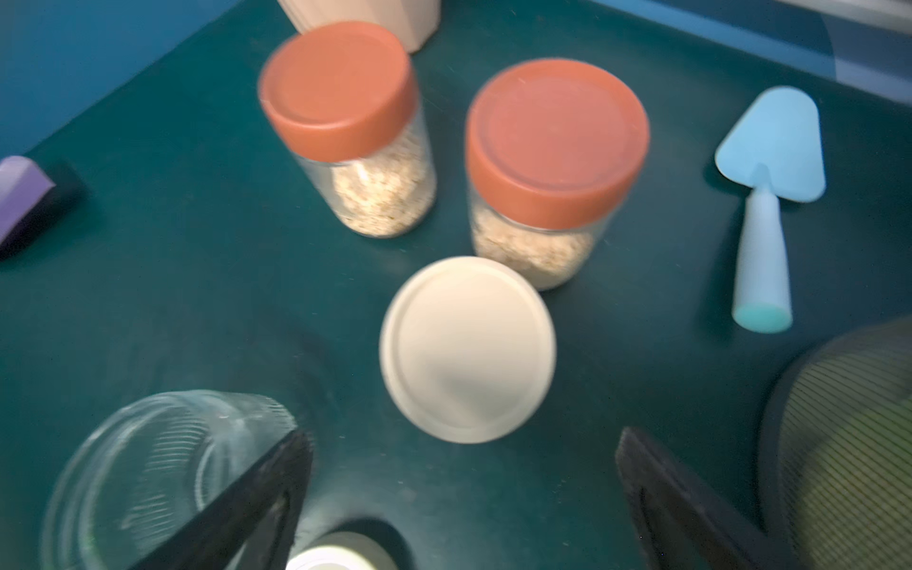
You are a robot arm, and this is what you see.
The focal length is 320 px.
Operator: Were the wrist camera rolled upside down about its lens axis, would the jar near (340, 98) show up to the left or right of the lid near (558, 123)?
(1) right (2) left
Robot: (1) right
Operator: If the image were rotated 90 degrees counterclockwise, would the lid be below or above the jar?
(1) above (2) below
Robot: (1) above
